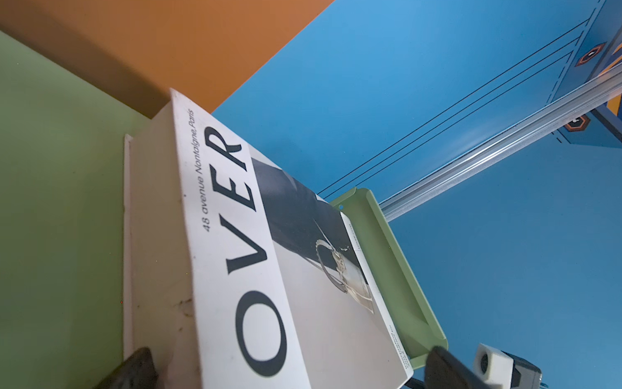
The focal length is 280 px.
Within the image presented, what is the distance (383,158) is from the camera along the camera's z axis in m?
0.571

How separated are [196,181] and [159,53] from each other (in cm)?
17.1

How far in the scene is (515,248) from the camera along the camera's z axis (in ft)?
2.178

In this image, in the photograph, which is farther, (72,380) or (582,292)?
(582,292)

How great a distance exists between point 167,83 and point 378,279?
0.965ft

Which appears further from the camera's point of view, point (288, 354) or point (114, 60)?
point (114, 60)

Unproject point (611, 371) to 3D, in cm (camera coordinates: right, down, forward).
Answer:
(56.4, 31.3, 55.5)

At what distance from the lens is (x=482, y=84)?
492mm

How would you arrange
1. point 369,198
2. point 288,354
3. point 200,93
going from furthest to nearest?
point 369,198, point 200,93, point 288,354

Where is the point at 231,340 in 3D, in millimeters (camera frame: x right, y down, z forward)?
(-29, 50, 98)

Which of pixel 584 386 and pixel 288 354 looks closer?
pixel 288 354

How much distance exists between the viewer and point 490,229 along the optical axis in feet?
2.277

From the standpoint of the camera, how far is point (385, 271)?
1.064 feet

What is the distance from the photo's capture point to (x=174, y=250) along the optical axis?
0.106m

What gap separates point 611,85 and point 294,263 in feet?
2.746

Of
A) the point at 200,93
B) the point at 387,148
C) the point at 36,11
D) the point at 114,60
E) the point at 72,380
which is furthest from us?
the point at 387,148

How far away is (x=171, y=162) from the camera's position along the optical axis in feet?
0.414

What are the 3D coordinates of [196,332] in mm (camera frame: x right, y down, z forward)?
(-38, 43, 89)

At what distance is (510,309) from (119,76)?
80.4 centimetres

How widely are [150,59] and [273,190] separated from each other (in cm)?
15.9

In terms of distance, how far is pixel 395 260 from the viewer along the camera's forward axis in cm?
32.3

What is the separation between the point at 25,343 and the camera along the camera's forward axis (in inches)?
3.13

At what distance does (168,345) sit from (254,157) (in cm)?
12.7
